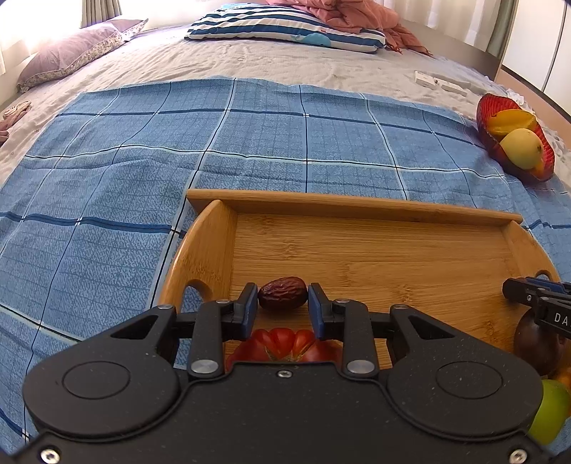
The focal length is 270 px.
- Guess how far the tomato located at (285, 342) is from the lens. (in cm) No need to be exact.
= 12
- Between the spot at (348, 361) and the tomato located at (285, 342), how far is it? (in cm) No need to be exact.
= 7
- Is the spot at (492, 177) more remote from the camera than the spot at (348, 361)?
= yes
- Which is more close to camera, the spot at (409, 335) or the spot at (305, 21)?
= spot at (409, 335)
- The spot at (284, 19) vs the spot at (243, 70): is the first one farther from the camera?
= yes
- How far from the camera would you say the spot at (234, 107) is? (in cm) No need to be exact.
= 34
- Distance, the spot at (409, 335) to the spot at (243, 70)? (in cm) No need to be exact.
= 57
